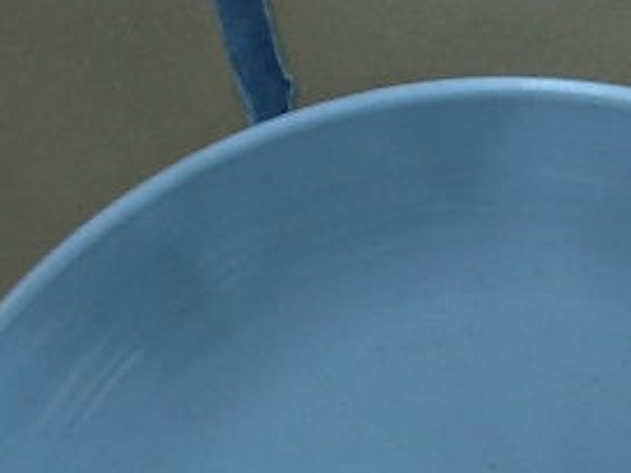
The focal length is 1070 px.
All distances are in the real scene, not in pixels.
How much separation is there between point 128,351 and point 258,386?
0.072ft

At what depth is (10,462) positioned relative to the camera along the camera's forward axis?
0.583ft

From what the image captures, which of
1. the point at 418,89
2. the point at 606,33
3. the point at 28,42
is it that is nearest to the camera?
the point at 418,89

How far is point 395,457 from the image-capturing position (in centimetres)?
17.7

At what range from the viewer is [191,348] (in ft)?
0.596

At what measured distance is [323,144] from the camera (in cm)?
16.6

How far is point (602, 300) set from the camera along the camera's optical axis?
17.2cm

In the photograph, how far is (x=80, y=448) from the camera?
182 mm

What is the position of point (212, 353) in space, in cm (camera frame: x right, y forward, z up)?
(-1.7, 18.2, -1.9)

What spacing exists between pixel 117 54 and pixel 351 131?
0.056m

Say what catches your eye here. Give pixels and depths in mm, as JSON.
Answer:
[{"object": "pale-blue plate", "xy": [383, 406], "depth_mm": 178}]

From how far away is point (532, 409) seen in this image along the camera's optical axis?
0.173m

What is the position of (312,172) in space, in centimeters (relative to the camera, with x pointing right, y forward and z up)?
(0.0, 16.9, 1.0)

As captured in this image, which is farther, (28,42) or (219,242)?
(28,42)

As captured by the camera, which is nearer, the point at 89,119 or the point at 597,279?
the point at 597,279

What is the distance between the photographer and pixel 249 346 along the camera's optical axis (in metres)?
0.181

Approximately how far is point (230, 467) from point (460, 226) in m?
0.055
